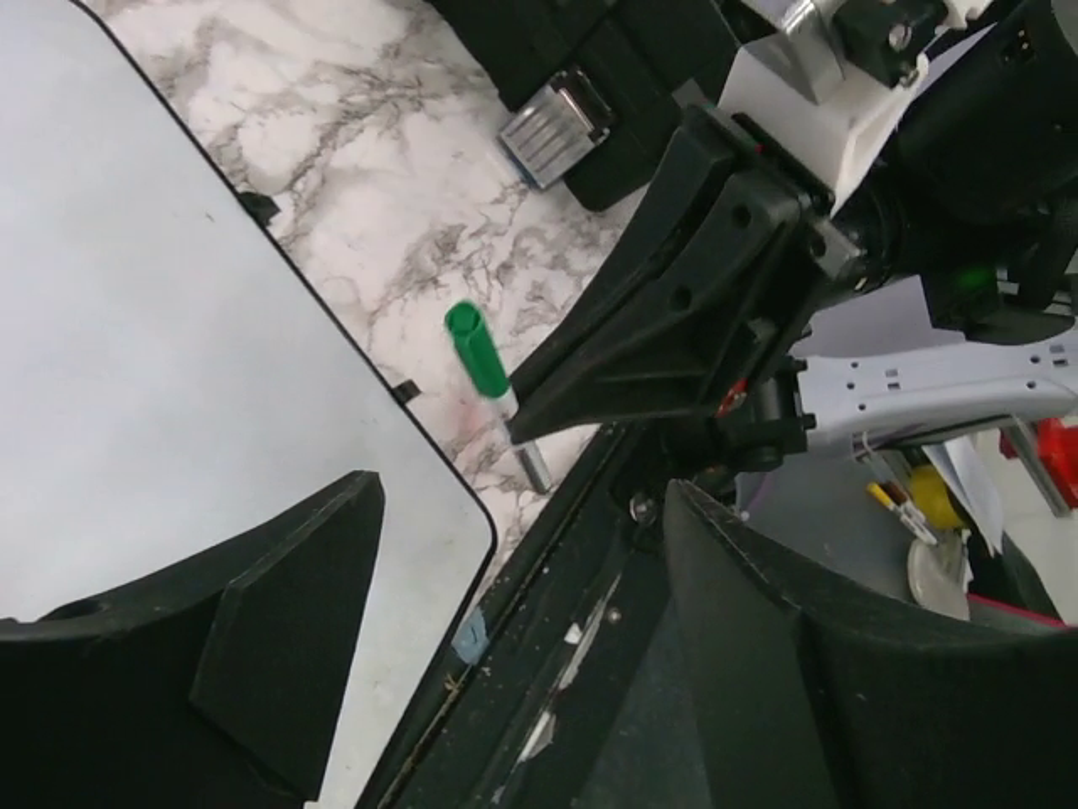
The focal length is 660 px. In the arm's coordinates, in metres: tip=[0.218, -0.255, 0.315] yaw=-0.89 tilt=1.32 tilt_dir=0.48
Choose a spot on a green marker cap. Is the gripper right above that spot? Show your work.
Green marker cap: pixel (465, 324)
Where the gripper would land: (214, 600)
Error right in the picture: about 0.006 m
Error up in the picture: about 0.061 m
Picture right, in the arm's axes = (cos(yaw), sin(yaw)) = (cos(-0.89), sin(-0.89)) = (0.629, -0.777)
Picture up, in the arm's axes = (-sin(yaw), cos(yaw)) = (0.777, 0.629)
Move = error right * picture right + error up * picture up = 0.006 * (0.629, -0.777) + 0.061 * (0.777, 0.629) = (0.051, 0.034) m
Target = tip + move = (0.218, -0.255) + (0.051, 0.034) = (0.269, -0.221) m
Length of the move = sqrt(0.051^2 + 0.034^2) = 0.061 m
Lined up (within 0.02 m)? 0.061 >= 0.02, so no
